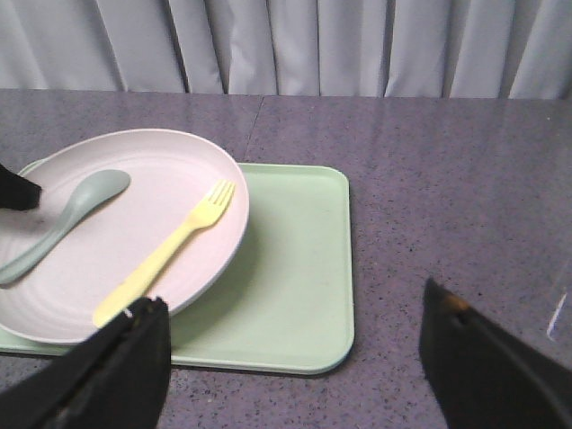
Check the photo: how much farther is the point at (160, 35) than the point at (539, 413)? Use inches. Answer: Roughly 23.7 inches.
In this picture, how far from the camera is the point at (137, 125)? Use inches. Answer: Roughly 24.9 inches.
If I'm looking through this camera, how far away is the point at (448, 239)? Use inches. Answer: Roughly 16.7 inches.
How far apart, point to point, are the point at (261, 42) and the point at (137, 125)? Use inches. Answer: Roughly 8.7 inches.
Which lies at the greater depth: the point at (261, 42) or the point at (349, 156)? Answer: The point at (261, 42).
How much is the distance from the point at (349, 156) to the point at (160, 35)? Use inches. Answer: Roughly 13.9 inches.
Guess how far the point at (110, 324) is from the lens. Use inches. Answer: Roughly 3.8 inches.
Give the 3D distance separating the point at (448, 239) and the point at (539, 413). Use inches. Answer: Roughly 14.8 inches.
